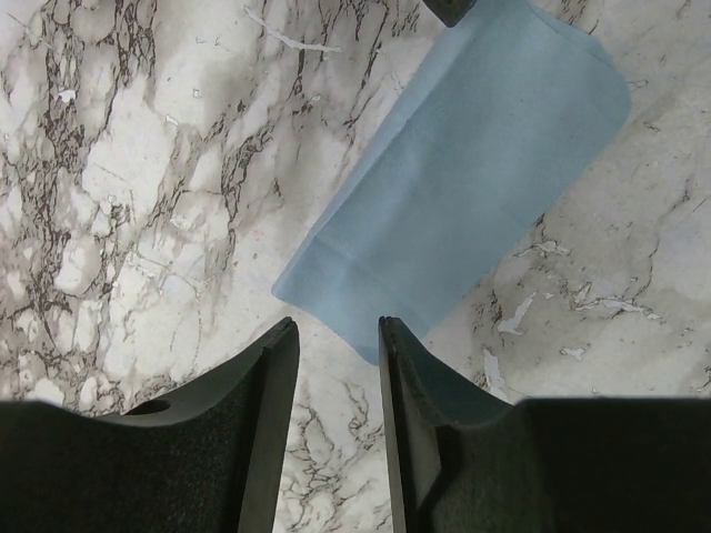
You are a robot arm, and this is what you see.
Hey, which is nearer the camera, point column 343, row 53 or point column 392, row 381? point column 392, row 381
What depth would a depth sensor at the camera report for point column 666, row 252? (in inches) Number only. 6.0
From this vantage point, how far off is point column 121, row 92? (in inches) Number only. 7.6
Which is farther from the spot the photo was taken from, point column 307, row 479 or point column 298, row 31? point column 307, row 479
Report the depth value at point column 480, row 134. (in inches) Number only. 6.3
